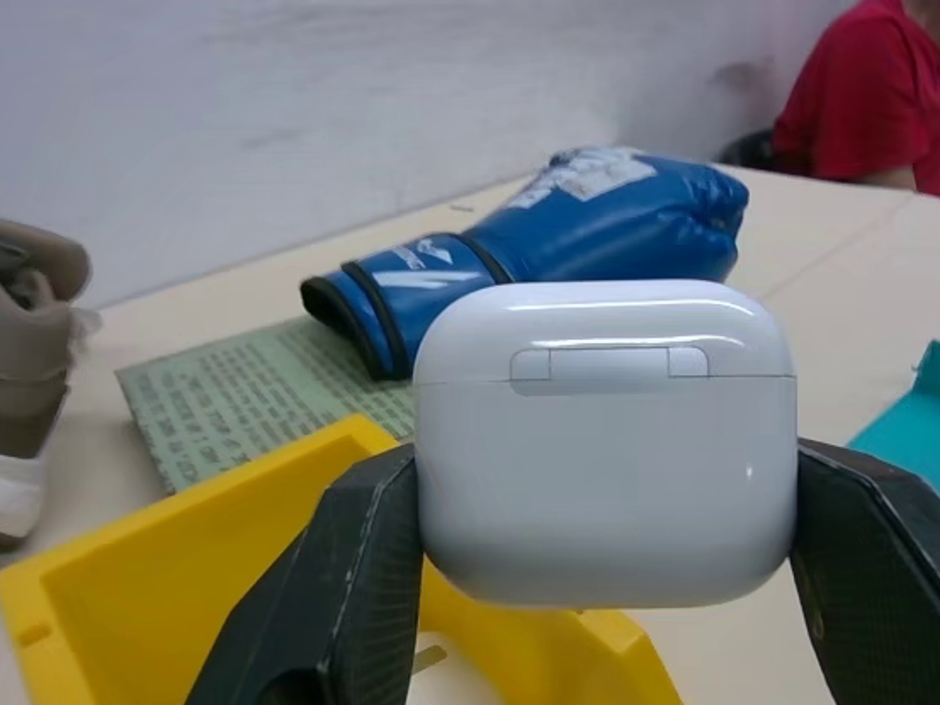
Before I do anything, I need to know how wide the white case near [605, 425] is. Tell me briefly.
The white case near [605, 425] has a width of 5.0 centimetres.
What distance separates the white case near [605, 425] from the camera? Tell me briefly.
Along the camera's viewing axis, the white case near [605, 425] is 8.7 centimetres out.
